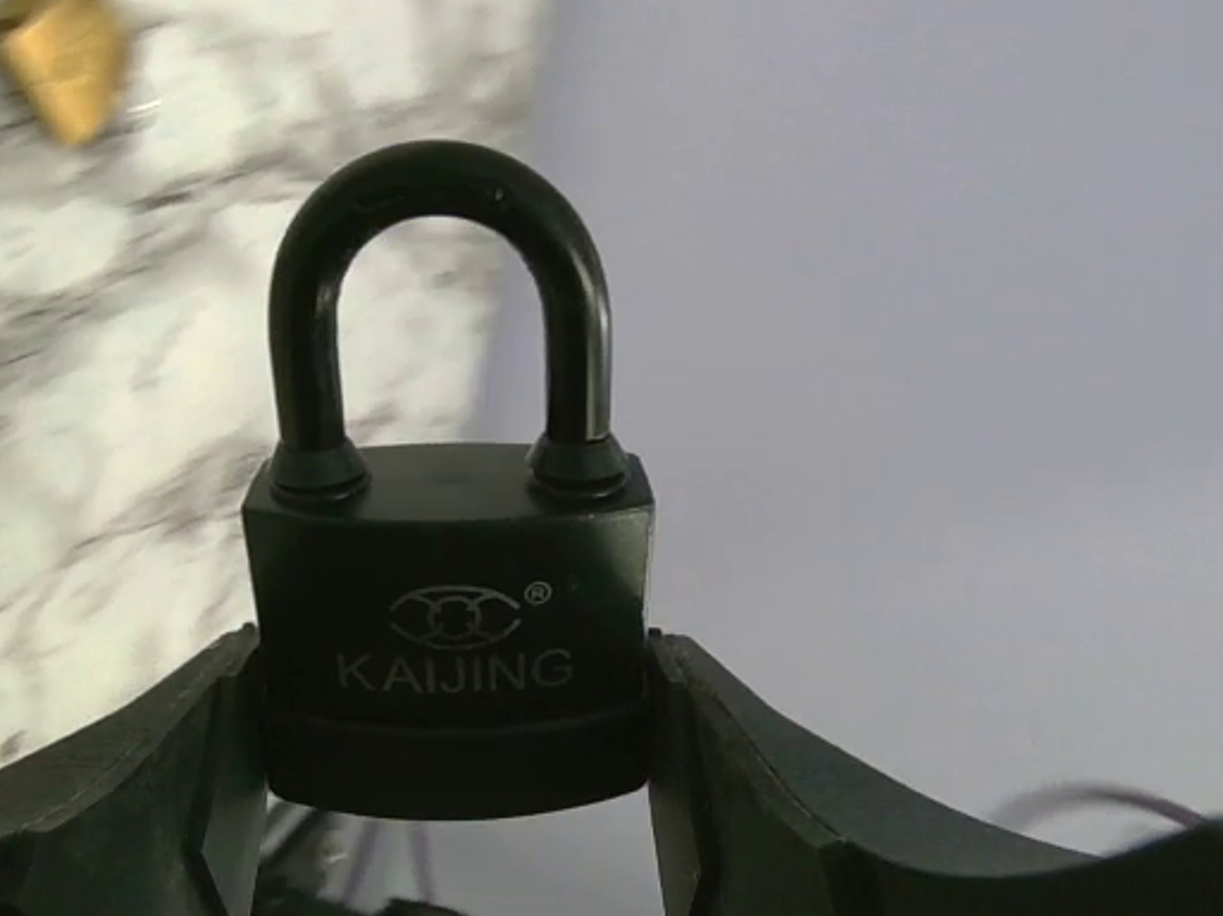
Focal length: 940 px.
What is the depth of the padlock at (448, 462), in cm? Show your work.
Real span ≈ 8.7 cm
Edges: (448, 141), (448, 819)
Span in pixels = 819 - 141 = 678 px
Distance = focal length * real span / span in pixels = 940 * 8.7 / 678 = 12.1 cm
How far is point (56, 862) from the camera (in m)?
0.07
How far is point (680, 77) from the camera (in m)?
0.63
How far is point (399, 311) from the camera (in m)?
0.52
